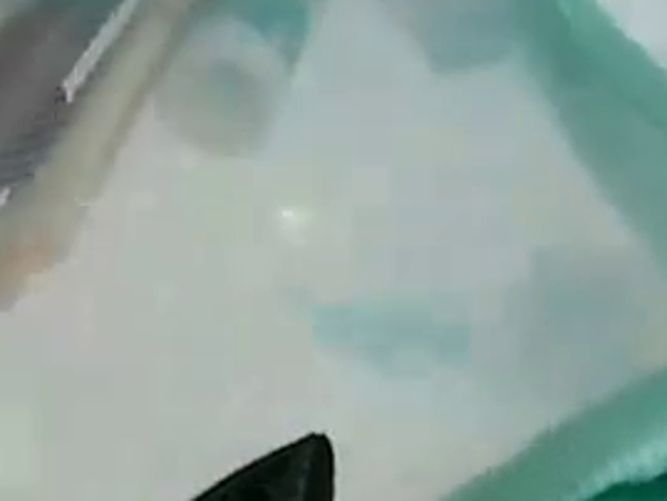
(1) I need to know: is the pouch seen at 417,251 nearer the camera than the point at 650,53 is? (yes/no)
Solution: yes
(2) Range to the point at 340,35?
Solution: roughly 33.4 centimeters
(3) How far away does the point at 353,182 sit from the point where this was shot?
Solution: roughly 33.0 centimeters
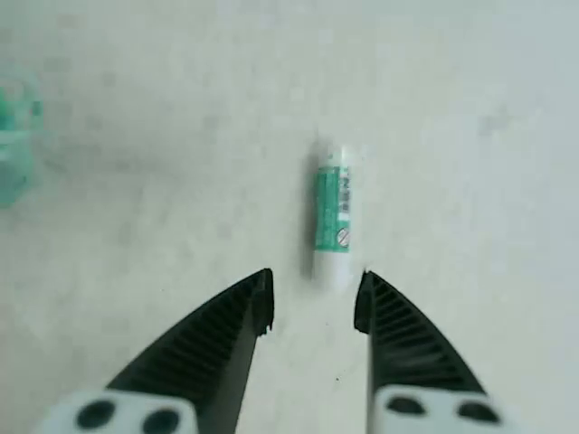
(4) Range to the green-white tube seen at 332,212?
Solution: roughly 23.2 centimeters
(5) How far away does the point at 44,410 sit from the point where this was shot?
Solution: roughly 20.6 centimeters
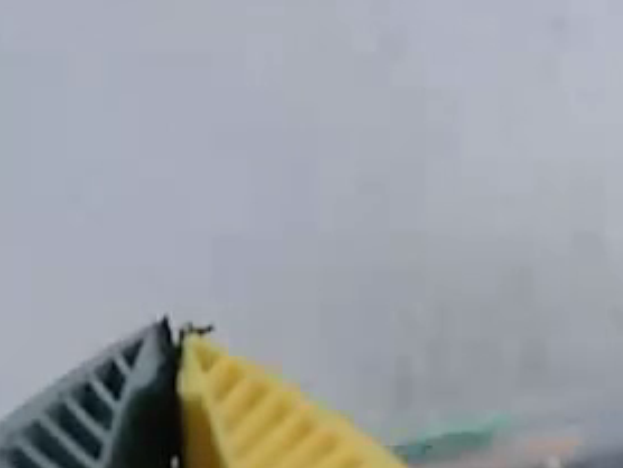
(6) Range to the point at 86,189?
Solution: roughly 38.3 centimeters
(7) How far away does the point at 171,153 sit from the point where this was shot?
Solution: roughly 38.5 centimeters
